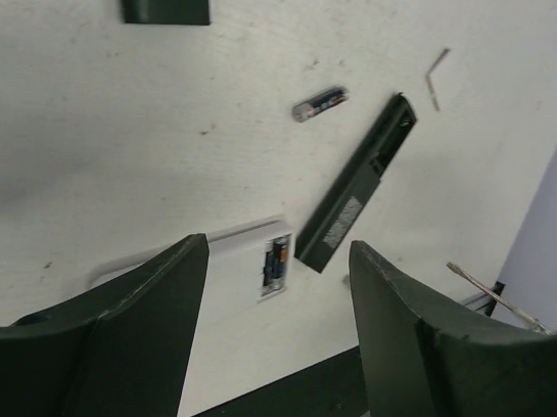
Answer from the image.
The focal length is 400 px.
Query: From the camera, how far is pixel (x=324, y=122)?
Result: Approx. 10.7 inches
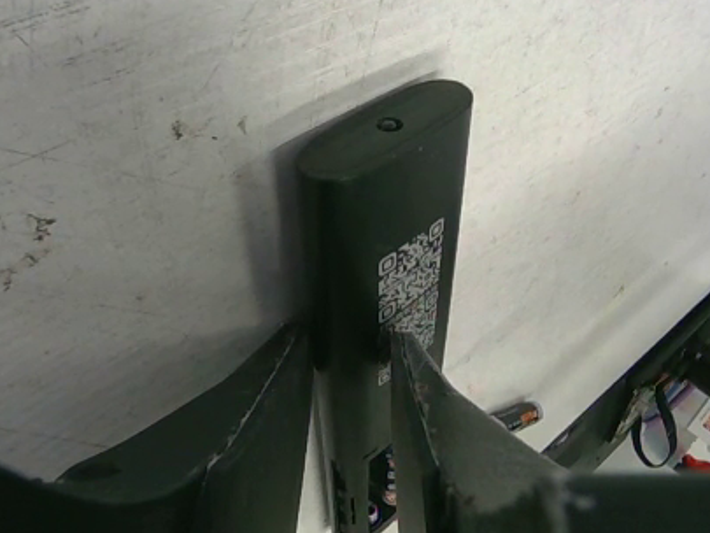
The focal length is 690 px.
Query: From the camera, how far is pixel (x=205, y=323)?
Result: Approx. 5.1 inches
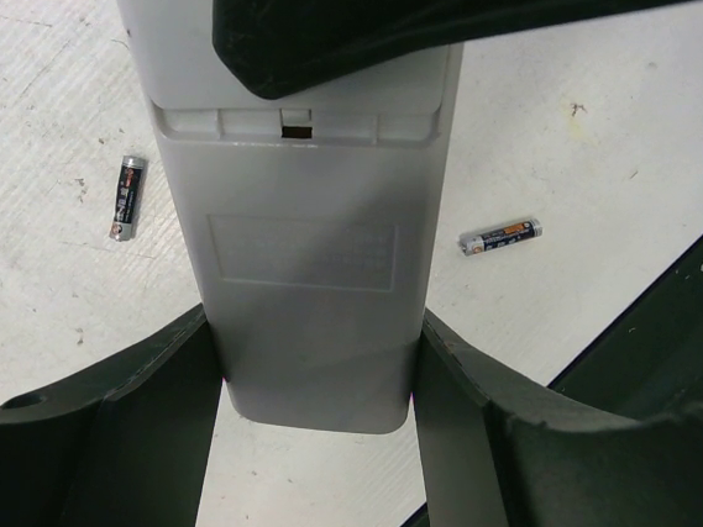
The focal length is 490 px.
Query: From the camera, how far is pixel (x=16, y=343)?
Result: Approx. 9.9 inches
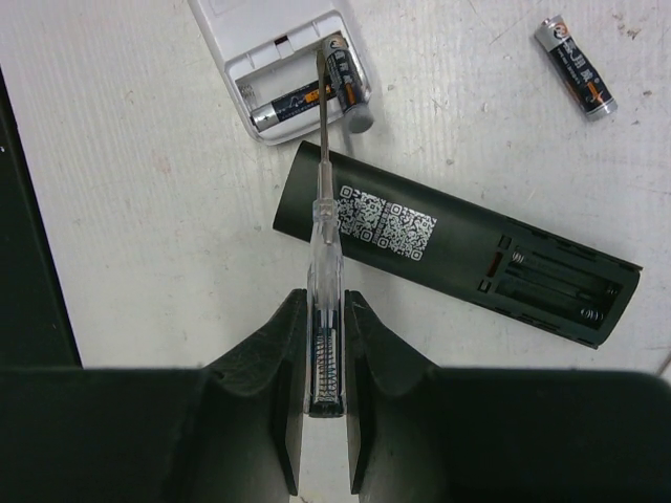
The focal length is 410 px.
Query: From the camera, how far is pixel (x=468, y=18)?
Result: Approx. 6.4 inches
